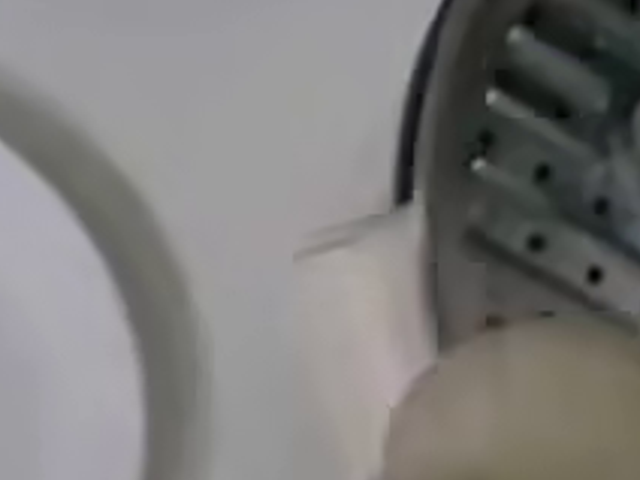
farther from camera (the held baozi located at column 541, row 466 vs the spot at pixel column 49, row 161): the spot at pixel column 49, row 161
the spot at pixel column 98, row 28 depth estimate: 49.6cm
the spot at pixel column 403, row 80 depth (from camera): 49.8cm
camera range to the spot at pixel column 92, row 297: 47.4cm
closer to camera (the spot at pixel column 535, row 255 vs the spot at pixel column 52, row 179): the spot at pixel column 535, row 255
